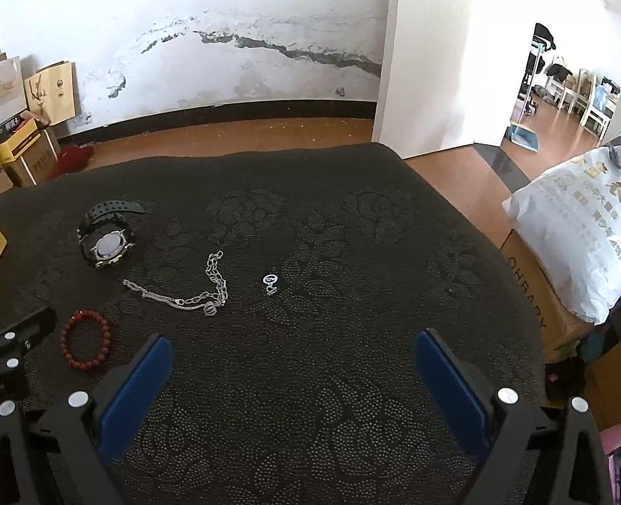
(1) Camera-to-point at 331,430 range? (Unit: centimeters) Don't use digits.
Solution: Nineteen centimetres.
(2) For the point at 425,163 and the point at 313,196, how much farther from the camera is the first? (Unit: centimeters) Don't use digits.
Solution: Ninety-one centimetres.
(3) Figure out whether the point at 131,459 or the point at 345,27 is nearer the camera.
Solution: The point at 131,459.
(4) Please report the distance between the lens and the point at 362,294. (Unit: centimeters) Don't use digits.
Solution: Twenty-seven centimetres.
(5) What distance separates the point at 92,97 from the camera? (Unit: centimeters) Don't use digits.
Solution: One hundred sixteen centimetres.
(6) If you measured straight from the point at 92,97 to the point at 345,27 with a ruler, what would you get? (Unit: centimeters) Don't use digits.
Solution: One hundred forty-two centimetres.
